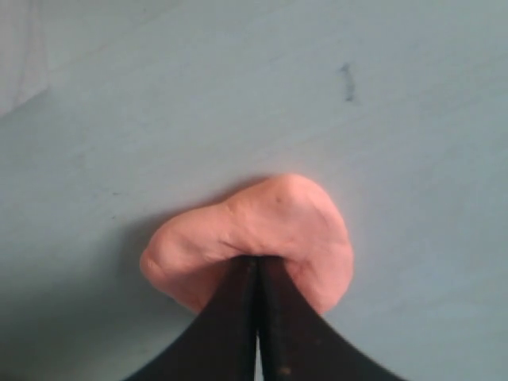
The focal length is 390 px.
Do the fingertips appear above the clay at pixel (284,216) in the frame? No.
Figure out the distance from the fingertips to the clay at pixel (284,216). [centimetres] Something like 2.5 cm.
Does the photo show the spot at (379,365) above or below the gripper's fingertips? In the photo, the spot at (379,365) is below the gripper's fingertips.
